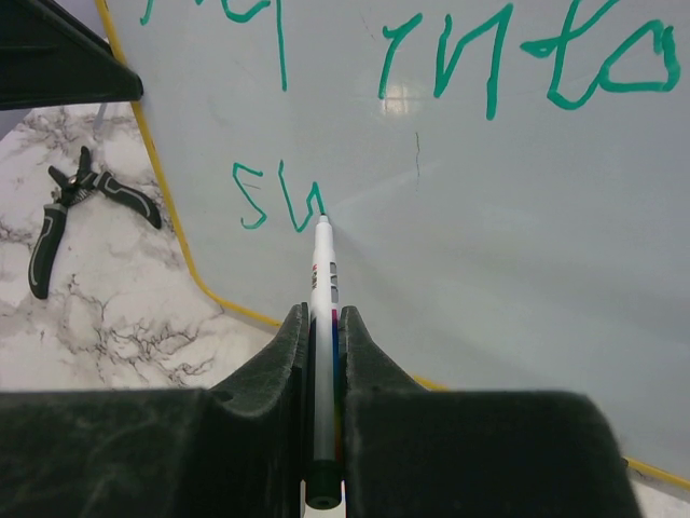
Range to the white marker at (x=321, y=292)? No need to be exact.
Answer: about 155 millimetres
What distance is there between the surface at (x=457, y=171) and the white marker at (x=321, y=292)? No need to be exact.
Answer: about 67 millimetres
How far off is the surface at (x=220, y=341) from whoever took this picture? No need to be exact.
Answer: about 309 millimetres
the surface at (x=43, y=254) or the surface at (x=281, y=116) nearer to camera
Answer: the surface at (x=281, y=116)
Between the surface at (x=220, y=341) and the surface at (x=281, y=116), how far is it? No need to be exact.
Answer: about 189 millimetres
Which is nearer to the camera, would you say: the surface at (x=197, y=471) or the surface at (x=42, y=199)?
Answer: the surface at (x=197, y=471)
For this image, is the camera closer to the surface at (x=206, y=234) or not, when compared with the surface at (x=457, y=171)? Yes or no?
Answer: no
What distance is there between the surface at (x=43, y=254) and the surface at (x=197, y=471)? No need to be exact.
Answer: about 426 millimetres
